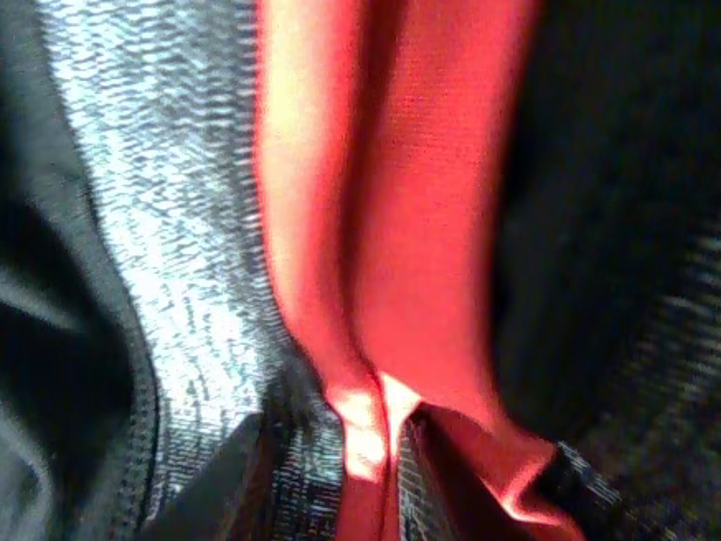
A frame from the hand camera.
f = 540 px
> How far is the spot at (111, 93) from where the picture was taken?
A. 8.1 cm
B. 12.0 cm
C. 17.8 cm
A
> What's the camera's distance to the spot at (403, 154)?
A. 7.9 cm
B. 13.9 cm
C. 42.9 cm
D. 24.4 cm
A
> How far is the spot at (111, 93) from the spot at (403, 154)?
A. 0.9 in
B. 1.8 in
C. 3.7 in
B
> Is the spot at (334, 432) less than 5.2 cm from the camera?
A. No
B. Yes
A
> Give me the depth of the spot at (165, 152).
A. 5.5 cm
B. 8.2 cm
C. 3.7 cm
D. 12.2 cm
B
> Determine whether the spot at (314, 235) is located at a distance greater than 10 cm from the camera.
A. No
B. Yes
A
